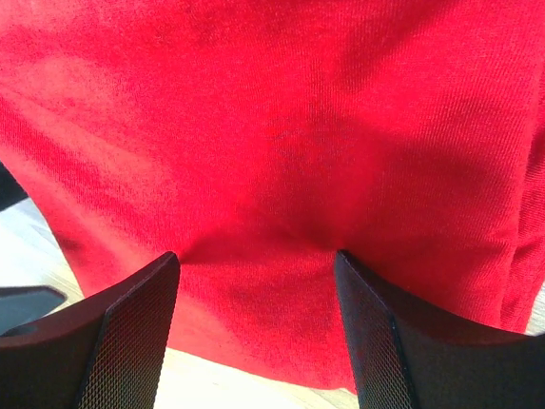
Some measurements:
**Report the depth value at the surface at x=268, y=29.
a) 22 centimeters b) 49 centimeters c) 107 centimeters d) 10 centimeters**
d

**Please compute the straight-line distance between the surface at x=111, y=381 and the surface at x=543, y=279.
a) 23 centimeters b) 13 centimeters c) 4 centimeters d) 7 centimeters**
b

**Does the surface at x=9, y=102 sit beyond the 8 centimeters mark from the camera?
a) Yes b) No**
a

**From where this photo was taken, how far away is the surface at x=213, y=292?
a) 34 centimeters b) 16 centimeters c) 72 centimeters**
b

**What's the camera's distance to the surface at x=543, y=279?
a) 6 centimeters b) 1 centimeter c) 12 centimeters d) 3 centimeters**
c

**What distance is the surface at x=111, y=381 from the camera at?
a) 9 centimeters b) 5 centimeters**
a

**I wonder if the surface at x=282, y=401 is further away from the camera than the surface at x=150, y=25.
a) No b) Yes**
b

